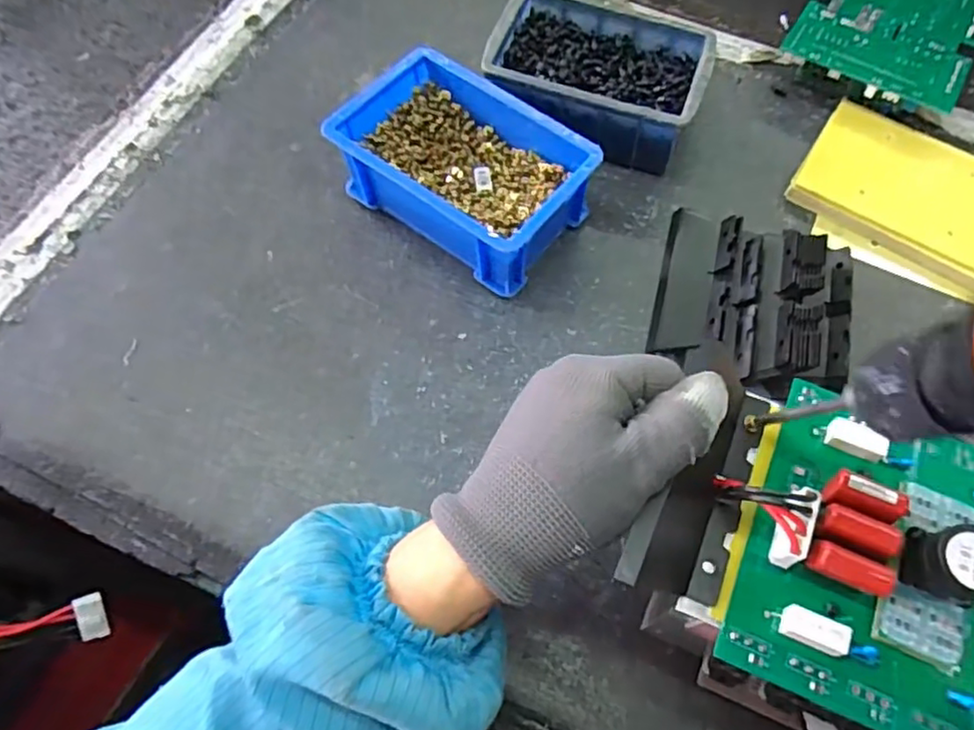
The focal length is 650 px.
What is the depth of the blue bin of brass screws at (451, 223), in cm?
41.5
